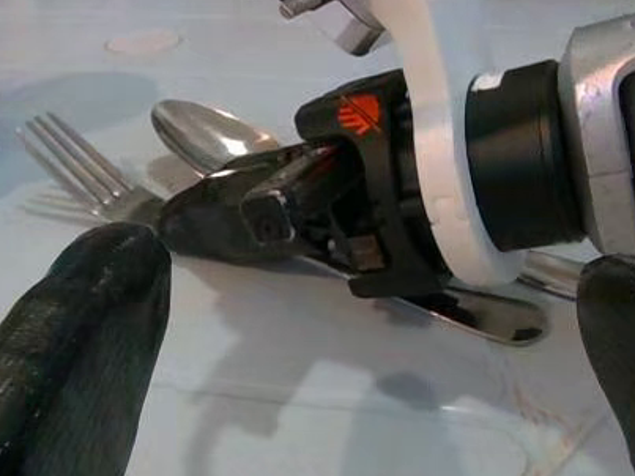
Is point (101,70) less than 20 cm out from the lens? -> No.
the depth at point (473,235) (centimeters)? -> 14.9 cm.
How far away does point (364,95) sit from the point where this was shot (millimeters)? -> 161 mm.
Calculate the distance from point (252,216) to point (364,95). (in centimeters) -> 4.2 cm.
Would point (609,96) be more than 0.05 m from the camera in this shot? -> Yes.
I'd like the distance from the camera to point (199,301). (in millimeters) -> 199 mm.
